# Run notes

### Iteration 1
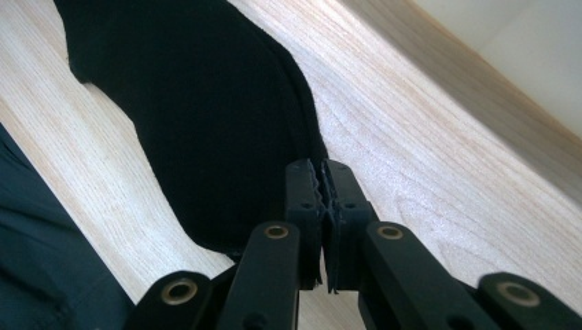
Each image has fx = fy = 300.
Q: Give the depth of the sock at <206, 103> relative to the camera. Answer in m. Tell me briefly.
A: It's 0.150 m away.
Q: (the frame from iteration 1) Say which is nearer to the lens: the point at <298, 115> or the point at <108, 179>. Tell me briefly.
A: It's the point at <298, 115>.
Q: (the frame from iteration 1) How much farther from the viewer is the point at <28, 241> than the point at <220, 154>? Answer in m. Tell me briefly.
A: 0.067 m behind.

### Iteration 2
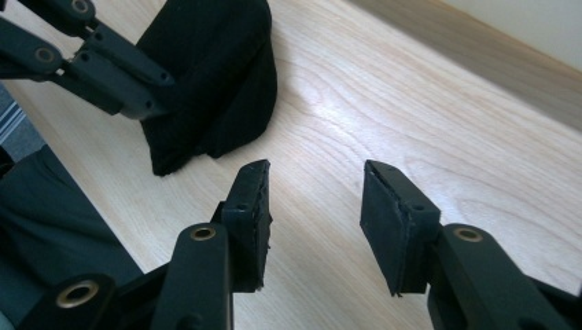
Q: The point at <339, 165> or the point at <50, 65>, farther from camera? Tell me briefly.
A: the point at <339, 165>
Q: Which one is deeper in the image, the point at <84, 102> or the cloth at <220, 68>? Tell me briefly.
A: the point at <84, 102>
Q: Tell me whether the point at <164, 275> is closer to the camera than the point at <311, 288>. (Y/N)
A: Y

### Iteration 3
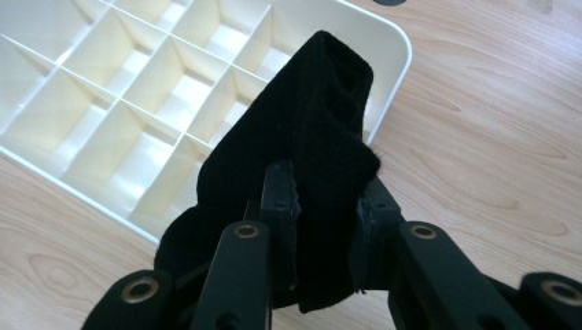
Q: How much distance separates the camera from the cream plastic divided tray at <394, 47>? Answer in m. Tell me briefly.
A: It's 0.213 m away.
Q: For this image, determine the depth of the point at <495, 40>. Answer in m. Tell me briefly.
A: About 0.293 m.

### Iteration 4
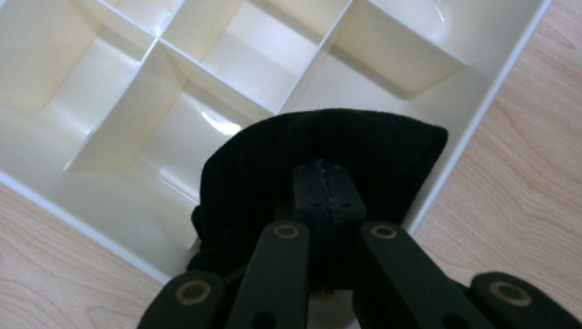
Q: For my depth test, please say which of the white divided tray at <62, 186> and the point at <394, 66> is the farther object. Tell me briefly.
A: The farther one is the point at <394, 66>.
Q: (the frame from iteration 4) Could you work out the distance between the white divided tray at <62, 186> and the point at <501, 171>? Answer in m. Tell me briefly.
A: Approximately 0.219 m.
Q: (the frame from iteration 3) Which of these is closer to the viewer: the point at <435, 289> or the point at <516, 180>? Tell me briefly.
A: The closer one is the point at <435, 289>.
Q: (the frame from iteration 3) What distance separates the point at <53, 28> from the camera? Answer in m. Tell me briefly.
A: It's 0.259 m away.
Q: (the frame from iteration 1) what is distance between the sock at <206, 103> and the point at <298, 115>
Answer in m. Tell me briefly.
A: Straight line: 0.049 m.
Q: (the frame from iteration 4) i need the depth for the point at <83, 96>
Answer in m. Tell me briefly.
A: Roughly 0.162 m from the viewpoint.
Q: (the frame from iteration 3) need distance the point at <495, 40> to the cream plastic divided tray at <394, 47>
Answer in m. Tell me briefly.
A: 0.156 m or so.
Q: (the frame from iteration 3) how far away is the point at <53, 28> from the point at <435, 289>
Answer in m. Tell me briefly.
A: Around 0.343 m, point to point.
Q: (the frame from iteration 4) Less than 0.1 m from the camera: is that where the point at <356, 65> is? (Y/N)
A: N
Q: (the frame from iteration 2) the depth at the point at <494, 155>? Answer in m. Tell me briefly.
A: Looks like 0.134 m.
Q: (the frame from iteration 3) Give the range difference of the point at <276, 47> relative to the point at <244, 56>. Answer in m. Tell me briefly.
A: Around 0.043 m, I think.
